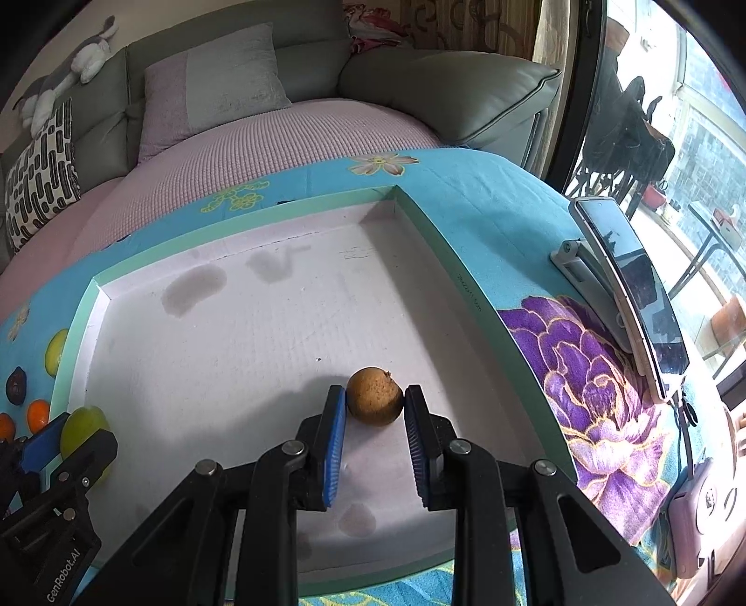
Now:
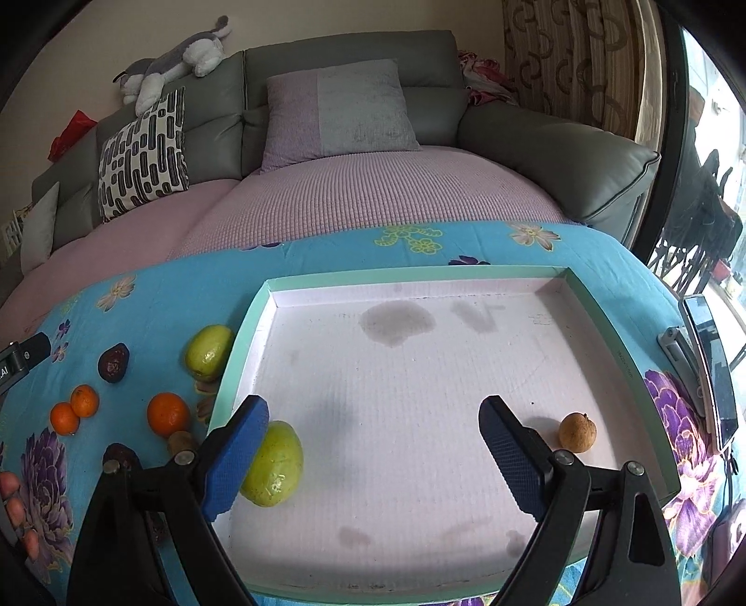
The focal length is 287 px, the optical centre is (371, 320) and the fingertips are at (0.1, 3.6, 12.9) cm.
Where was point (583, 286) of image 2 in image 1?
[413, 204]
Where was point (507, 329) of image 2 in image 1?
[306, 272]
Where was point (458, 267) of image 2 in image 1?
[253, 213]
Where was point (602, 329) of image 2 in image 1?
[438, 251]
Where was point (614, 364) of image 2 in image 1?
[457, 294]
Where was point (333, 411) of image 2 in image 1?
[128, 392]
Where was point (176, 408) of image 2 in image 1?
[40, 410]
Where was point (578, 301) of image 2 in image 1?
[410, 222]
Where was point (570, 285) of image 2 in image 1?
[401, 205]
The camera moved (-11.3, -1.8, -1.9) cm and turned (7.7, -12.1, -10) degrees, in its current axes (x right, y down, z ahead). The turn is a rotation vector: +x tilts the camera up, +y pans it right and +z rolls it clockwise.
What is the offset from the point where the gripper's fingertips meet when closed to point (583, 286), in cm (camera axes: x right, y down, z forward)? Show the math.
Match in image 1: (413, 204)
Lens distortion: too large to triangulate
Depth by eye ≈ 21.0 cm
Right of the camera ≈ 19.5 cm
Down from the camera ≈ -3.1 cm
Offset = (right, down, depth) - fingertips = (19.5, -3.1, 21.0) - (0.1, 3.6, 12.9) = (19.4, -6.7, 8.1) cm
Between the fingers? no
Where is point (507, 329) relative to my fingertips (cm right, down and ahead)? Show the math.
Match in image 1: (306, 272)
Lens distortion: too large to triangulate
Depth by eye ≈ 21.9 cm
Right of the camera ≈ 11.3 cm
Down from the camera ≈ 0.7 cm
Offset = (right, down, depth) - fingertips = (11.3, 0.7, 21.9) - (0.1, 3.6, 12.9) = (11.2, -2.9, 9.0) cm
Between the fingers? no
